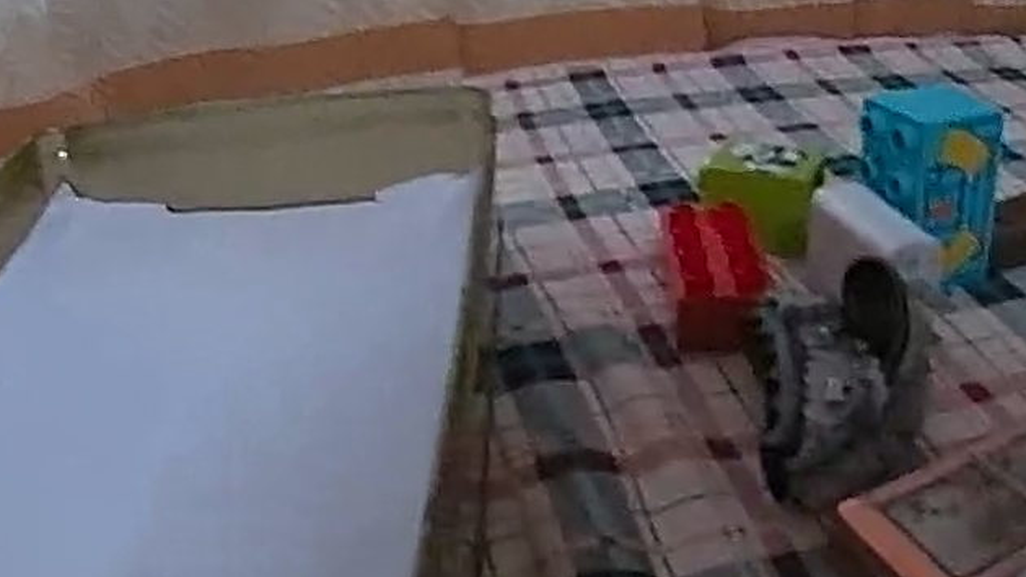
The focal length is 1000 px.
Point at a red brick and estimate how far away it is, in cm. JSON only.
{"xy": [717, 250], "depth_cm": 31.5}
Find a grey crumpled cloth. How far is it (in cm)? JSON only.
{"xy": [836, 396], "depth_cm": 22.2}
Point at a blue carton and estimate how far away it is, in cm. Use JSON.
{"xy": [937, 160], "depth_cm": 28.9}
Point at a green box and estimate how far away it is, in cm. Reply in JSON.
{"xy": [758, 171], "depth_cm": 33.7}
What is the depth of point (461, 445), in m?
0.198
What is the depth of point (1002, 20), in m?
0.585
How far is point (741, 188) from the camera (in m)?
0.341
